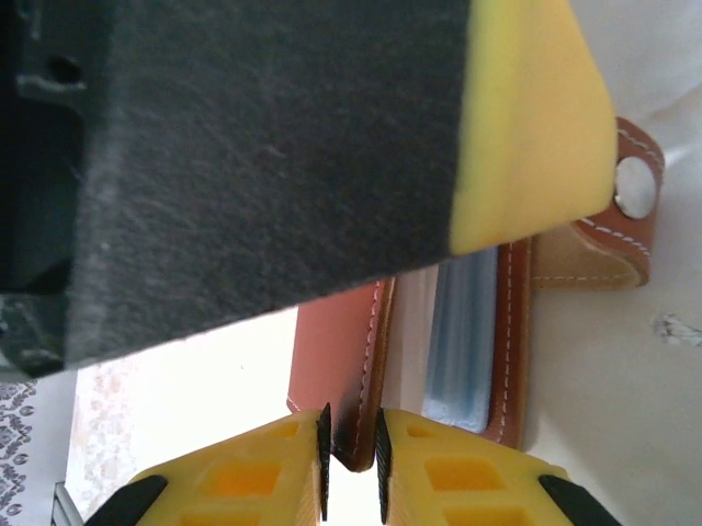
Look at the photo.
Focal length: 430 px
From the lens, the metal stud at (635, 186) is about 64 mm away.
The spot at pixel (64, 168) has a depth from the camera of 43 mm.
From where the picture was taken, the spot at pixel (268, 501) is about 58 mm away.
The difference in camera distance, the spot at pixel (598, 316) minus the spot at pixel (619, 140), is 29 mm.
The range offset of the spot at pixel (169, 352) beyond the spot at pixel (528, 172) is 249 mm.
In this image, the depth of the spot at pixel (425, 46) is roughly 38 mm.
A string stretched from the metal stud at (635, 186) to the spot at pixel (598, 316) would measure 38 mm.
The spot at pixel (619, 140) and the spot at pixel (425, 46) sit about 42 mm from each other.
